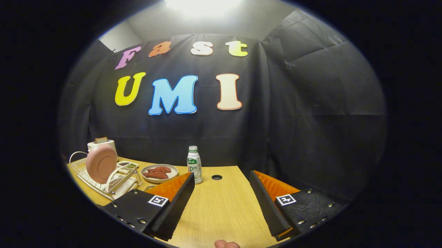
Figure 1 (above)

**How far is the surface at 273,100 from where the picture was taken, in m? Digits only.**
0.688

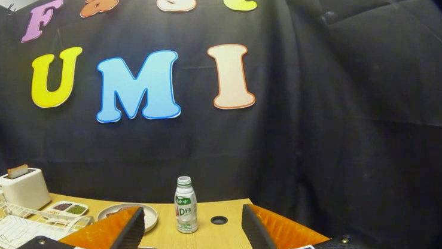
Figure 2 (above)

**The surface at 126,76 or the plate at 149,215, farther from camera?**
surface at 126,76

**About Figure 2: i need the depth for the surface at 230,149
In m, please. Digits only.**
0.735

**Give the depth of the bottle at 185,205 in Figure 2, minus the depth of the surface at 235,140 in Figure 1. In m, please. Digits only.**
-0.252

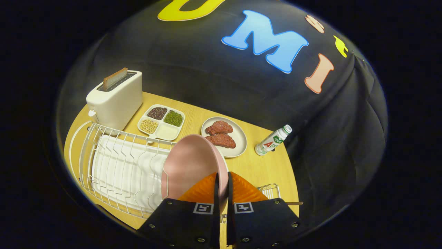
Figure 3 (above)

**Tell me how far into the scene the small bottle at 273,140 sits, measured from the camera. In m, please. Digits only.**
0.414

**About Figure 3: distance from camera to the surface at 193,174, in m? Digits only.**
0.198

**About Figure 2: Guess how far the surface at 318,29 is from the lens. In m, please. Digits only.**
0.609

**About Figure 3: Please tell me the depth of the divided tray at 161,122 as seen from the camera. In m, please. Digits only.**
0.370

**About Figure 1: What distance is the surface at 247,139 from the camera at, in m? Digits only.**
0.722

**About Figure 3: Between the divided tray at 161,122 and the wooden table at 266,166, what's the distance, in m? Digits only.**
0.479

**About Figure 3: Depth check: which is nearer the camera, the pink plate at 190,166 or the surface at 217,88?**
pink plate at 190,166

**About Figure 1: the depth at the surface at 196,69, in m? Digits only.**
0.671

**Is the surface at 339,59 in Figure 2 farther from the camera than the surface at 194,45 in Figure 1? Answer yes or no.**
no

